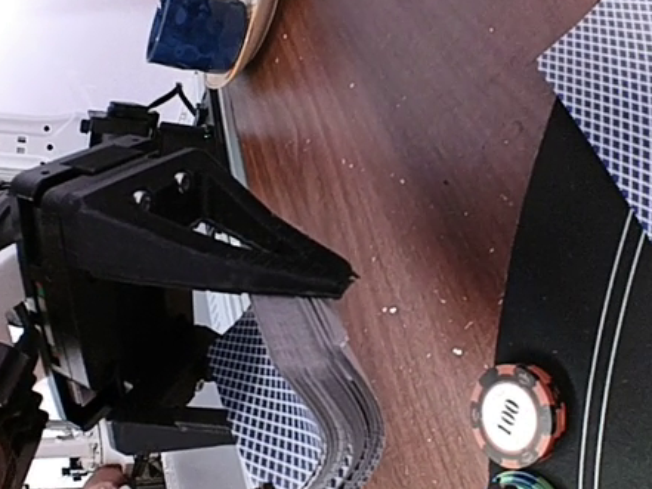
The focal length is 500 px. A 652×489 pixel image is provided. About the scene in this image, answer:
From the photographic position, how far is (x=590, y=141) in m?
0.148

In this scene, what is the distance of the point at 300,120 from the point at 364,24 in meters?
0.093

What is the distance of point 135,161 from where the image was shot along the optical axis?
15.8cm

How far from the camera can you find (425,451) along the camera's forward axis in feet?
0.734

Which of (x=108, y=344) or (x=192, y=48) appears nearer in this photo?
(x=108, y=344)

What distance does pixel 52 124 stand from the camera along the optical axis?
1.405 ft

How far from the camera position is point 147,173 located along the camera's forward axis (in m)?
0.147

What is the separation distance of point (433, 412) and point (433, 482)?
0.115 feet

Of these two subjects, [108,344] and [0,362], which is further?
[108,344]

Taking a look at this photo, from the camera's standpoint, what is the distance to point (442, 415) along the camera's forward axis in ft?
0.707

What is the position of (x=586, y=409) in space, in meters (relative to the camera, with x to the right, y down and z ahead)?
(0.087, 0.057, 0.148)

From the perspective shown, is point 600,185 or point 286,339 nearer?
point 286,339

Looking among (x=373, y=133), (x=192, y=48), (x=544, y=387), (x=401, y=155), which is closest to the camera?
(x=544, y=387)

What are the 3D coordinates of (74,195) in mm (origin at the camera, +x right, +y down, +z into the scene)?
(-69, -13, 125)

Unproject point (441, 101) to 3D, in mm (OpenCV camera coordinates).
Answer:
(54, -69, 229)

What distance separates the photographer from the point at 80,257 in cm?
12.9

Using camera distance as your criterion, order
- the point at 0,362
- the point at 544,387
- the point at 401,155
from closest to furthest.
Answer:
the point at 0,362 → the point at 544,387 → the point at 401,155

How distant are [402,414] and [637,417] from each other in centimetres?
12.8

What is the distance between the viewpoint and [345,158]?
30.4cm

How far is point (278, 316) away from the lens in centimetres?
12.7

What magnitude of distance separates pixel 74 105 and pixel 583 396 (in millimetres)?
748

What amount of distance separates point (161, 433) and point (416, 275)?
138mm

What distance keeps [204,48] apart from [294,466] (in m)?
0.425
